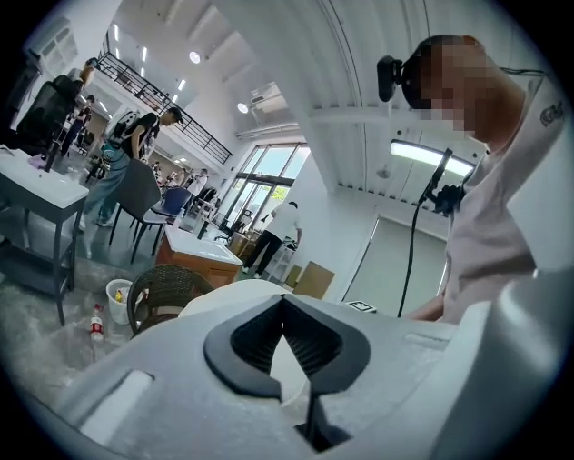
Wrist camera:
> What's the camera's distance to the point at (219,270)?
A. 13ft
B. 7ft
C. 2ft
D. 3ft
D
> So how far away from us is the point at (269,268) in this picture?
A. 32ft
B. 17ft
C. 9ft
C
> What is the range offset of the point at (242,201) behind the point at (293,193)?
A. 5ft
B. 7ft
A
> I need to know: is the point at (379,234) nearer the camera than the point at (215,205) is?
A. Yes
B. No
A
